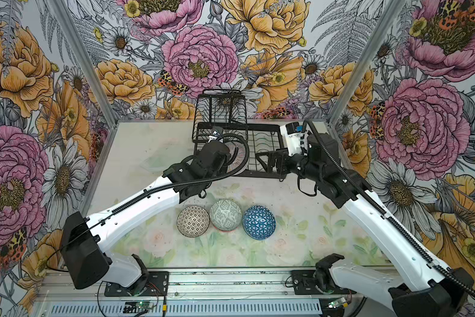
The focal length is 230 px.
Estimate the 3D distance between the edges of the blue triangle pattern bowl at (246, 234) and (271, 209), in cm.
12.7
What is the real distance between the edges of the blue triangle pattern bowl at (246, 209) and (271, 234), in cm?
11.9
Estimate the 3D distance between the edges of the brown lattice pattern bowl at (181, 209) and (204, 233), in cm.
12.2
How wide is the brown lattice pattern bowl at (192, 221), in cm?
11.9
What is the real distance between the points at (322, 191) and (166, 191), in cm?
35.8
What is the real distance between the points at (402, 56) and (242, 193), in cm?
77.3
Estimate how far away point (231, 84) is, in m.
1.11
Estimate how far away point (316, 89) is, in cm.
113.0
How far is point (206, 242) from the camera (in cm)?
84.4
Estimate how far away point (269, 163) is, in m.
0.64
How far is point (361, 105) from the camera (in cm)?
104.0
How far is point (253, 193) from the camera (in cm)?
97.2
